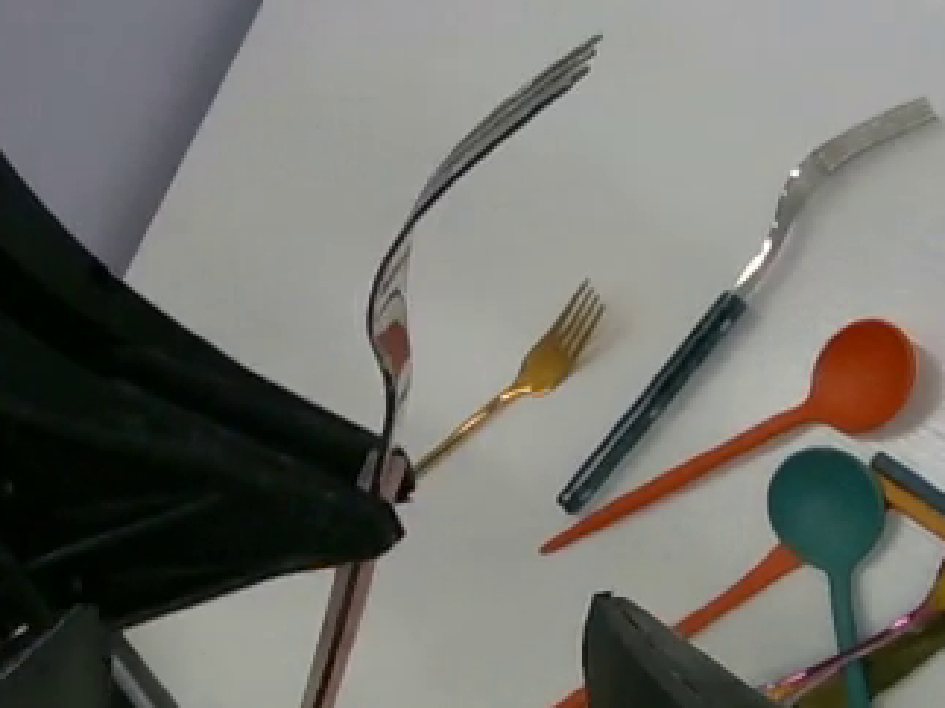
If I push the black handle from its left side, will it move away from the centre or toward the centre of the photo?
Away from the centre.
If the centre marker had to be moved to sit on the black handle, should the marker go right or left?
Right.
